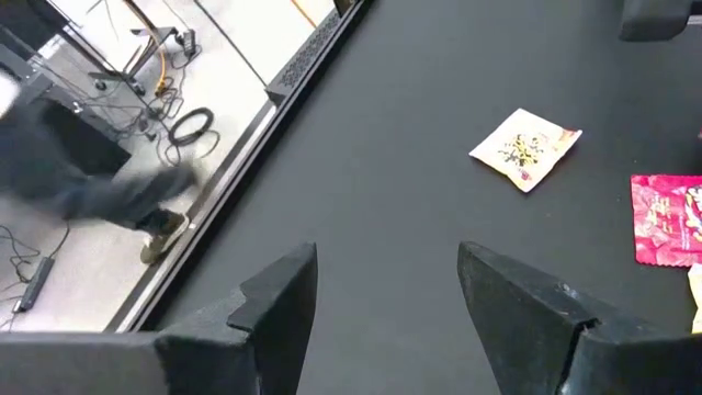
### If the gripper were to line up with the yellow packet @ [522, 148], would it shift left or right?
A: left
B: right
B

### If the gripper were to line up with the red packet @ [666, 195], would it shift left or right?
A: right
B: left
A

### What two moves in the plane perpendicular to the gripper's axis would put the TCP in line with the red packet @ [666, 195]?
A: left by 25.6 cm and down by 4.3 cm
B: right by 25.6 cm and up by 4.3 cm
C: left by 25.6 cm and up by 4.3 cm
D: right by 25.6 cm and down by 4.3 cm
D

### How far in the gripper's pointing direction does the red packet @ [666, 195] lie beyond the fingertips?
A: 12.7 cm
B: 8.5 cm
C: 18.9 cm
C

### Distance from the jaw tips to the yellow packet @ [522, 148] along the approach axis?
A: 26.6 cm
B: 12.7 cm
A

